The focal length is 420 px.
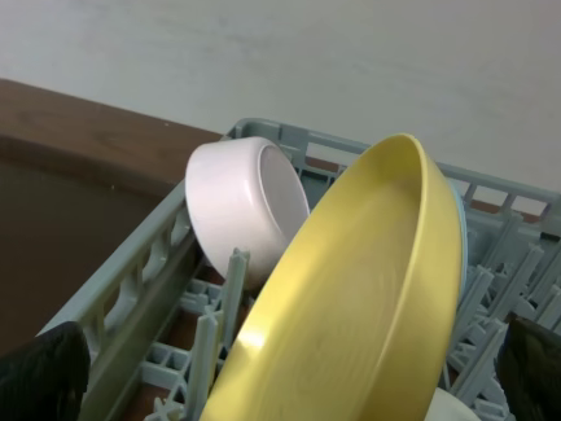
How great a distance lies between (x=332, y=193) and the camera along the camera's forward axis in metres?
0.23

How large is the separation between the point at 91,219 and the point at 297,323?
25.2 cm

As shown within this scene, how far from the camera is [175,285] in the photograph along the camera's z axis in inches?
11.64

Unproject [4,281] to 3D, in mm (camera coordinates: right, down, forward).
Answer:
(-205, 53, 313)

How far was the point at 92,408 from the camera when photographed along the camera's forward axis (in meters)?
0.21

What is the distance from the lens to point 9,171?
1.429 ft

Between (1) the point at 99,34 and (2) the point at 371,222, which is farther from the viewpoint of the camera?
(1) the point at 99,34

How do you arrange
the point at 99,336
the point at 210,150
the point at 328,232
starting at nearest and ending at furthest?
the point at 99,336 → the point at 328,232 → the point at 210,150

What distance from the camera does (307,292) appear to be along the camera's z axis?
9.32 inches

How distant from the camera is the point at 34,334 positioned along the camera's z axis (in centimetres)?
28.1

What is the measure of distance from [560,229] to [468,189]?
10.1 centimetres

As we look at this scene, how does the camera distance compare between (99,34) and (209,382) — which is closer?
(209,382)

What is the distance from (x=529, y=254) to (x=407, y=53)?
31.0cm

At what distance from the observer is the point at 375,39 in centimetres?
52.7

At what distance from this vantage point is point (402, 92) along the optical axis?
1.809 feet

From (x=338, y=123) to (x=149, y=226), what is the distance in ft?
1.30

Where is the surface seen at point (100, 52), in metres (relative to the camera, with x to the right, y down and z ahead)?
(-0.256, -0.225, 0.595)
